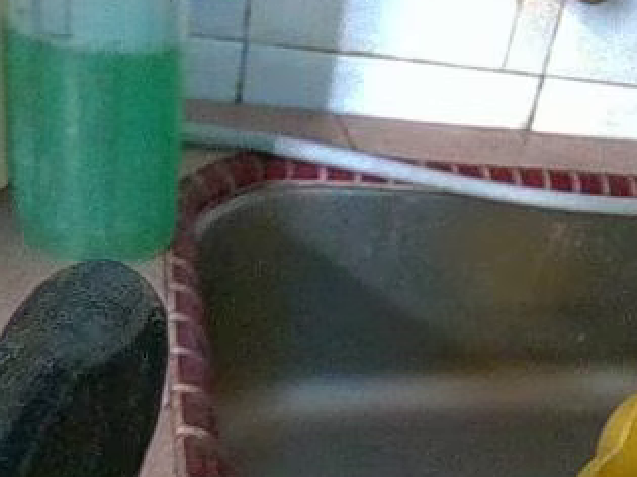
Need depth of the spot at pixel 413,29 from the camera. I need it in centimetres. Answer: 47.8
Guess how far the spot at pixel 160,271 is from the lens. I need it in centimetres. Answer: 31.0
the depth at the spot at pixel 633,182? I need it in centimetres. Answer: 47.4
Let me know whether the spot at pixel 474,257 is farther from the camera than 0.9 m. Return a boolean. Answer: False
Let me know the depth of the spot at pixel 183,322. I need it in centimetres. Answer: 28.5
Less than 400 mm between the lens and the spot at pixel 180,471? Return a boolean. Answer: True
